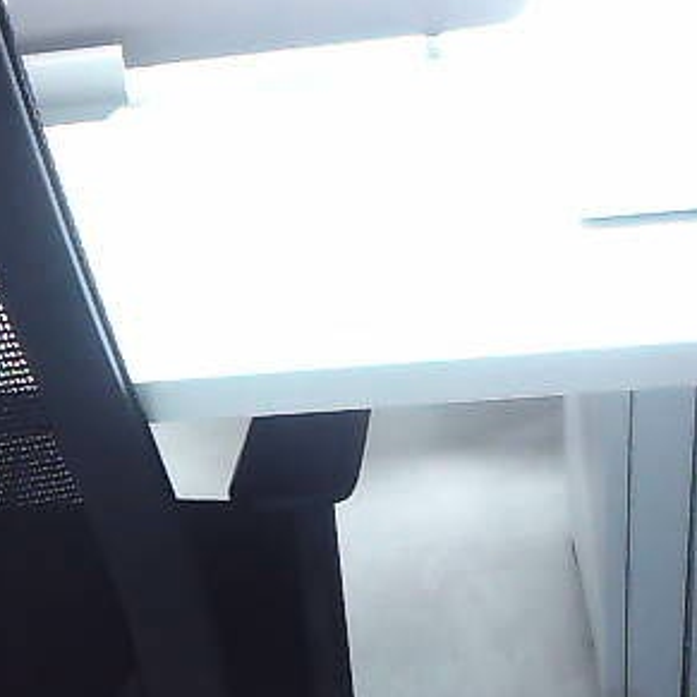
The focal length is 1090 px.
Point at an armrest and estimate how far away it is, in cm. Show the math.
Pixel: (298, 456)
Endpoints: (241, 454), (361, 457)
Size in pixels = √((361 - 241)² + (457 - 454)²) = 120 px
Actual size ≈ 7.8 cm
Distance = focal length · actual size / size in pixels = 1090 · 7.8 / 120 = 70.8 cm
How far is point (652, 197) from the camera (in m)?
0.658
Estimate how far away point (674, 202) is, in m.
0.649
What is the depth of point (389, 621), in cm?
151.1
